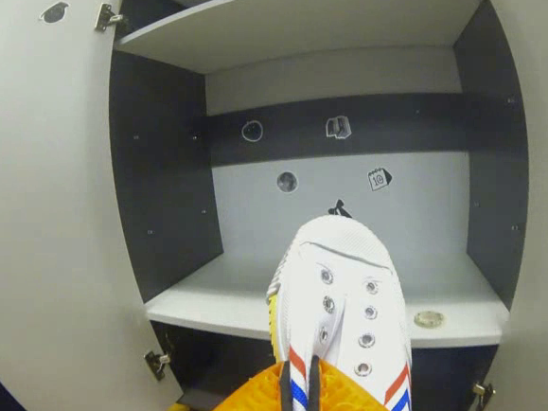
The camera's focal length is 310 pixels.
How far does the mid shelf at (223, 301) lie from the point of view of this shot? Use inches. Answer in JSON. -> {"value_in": 15.4}
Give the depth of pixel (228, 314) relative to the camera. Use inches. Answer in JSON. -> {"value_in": 13.7}
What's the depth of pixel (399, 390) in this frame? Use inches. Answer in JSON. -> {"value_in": 4.6}
